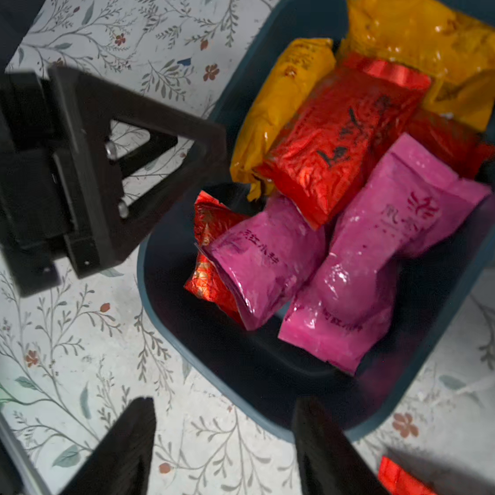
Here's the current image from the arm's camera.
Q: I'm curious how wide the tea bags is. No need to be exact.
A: About 51 mm.
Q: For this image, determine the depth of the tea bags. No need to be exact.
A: About 163 mm.
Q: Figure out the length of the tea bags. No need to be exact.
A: About 96 mm.
